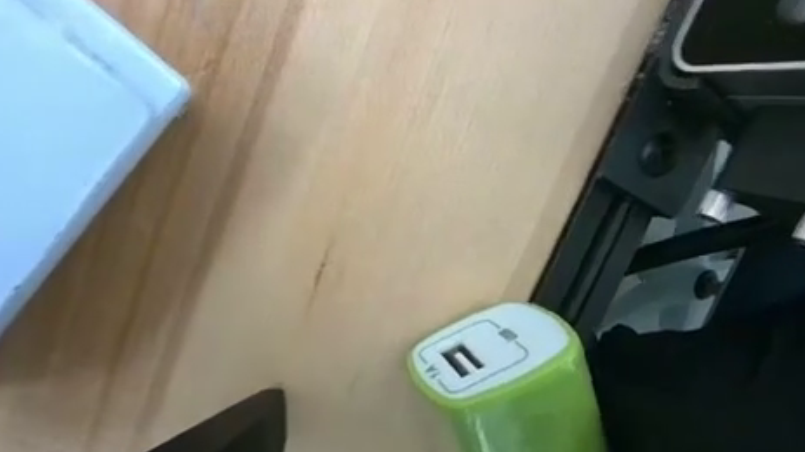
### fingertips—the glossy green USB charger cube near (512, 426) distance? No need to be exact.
approx 2cm

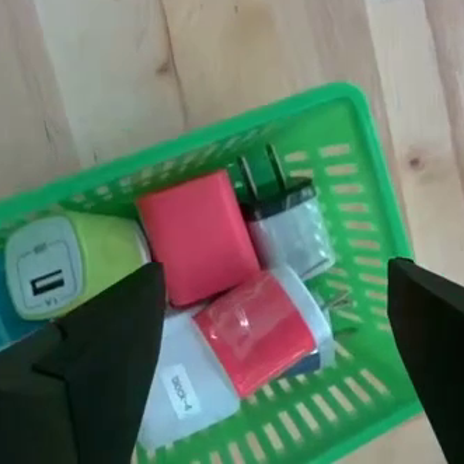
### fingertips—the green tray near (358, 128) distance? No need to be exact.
approx 6cm

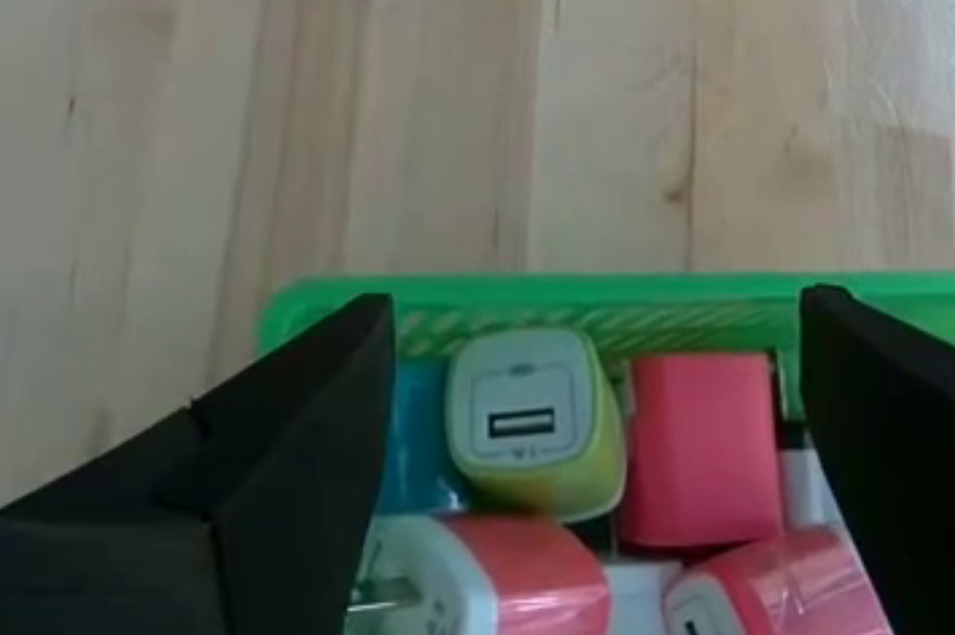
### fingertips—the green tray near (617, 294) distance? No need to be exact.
approx 6cm

